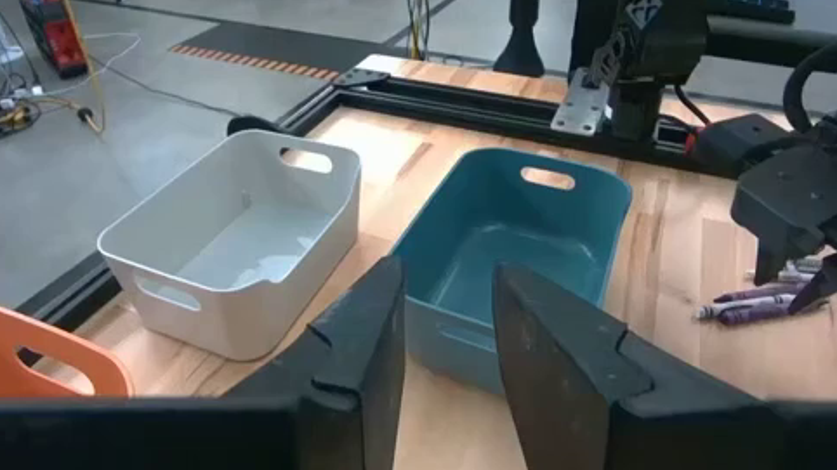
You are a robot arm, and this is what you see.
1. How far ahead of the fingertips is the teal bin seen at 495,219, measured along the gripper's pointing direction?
Approx. 38.6 cm
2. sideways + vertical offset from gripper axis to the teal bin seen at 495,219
Right 7.8 cm and down 15.5 cm
